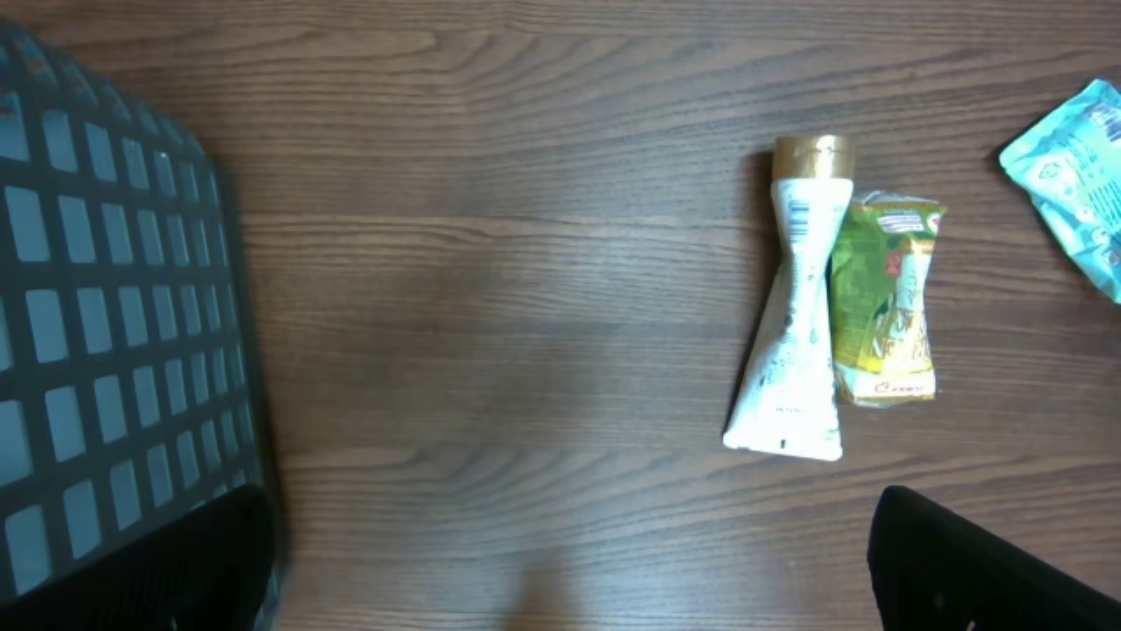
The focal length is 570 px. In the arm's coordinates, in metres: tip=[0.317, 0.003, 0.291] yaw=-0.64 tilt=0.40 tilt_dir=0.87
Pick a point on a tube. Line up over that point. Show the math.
Tube: at (783, 412)
Spot straight below the gripper: (549, 341)
Gap right in the picture ~ 0.154 m
Gap up in the picture ~ -0.043 m
Picture right, in the arm's axes = (cos(yaw), sin(yaw)) = (cos(-0.64), sin(-0.64)) = (0.802, -0.597)
Picture up, in the arm's axes = (-sin(yaw), cos(yaw)) = (0.597, 0.802)
Move = gap right * picture right + gap up * picture up = 0.154 * (0.802, -0.597) + (-0.043) * (0.597, 0.802) = (0.098, -0.126) m
Goal = tip + move = (0.317, 0.003) + (0.098, -0.126) = (0.415, -0.123) m
Distance to move = sqrt(0.098**2 + (-0.126)**2) = 0.160 m
Already lined up (within 0.02 m)? 0.160 >= 0.02, so no
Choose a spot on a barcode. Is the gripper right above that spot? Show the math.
Barcode: at (799, 207)
Spot straight below the gripper: (549, 341)
Gap right in the picture ~ 0.147 m
Gap up in the picture ~ 0.087 m
Picture right, in the arm's axes = (cos(yaw), sin(yaw)) = (cos(-0.64), sin(-0.64)) = (0.802, -0.597)
Picture up, in the arm's axes = (-sin(yaw), cos(yaw)) = (0.597, 0.802)
Move = gap right * picture right + gap up * picture up = 0.147 * (0.802, -0.597) + 0.087 * (0.597, 0.802) = (0.170, -0.018) m
Goal = tip + move = (0.317, 0.003) + (0.170, -0.018) = (0.487, -0.015) m
Distance to move = sqrt(0.170**2 + (-0.018)**2) = 0.171 m
Lined up (within 0.02 m)? 0.171 >= 0.02, so no
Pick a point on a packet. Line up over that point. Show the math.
Packet: at (888, 228)
Spot straight below the gripper: (549, 341)
Gap right in the picture ~ 0.198 m
Gap up in the picture ~ 0.075 m
Picture right, in the arm's axes = (cos(yaw), sin(yaw)) = (cos(-0.64), sin(-0.64)) = (0.802, -0.597)
Picture up, in the arm's axes = (-sin(yaw), cos(yaw)) = (0.597, 0.802)
Move = gap right * picture right + gap up * picture up = 0.198 * (0.802, -0.597) + 0.075 * (0.597, 0.802) = (0.204, -0.058) m
Goal = tip + move = (0.317, 0.003) + (0.204, -0.058) = (0.521, -0.055) m
Distance to move = sqrt(0.204**2 + (-0.058)**2) = 0.212 m
Already lined up (within 0.02 m)? 0.212 >= 0.02, so no
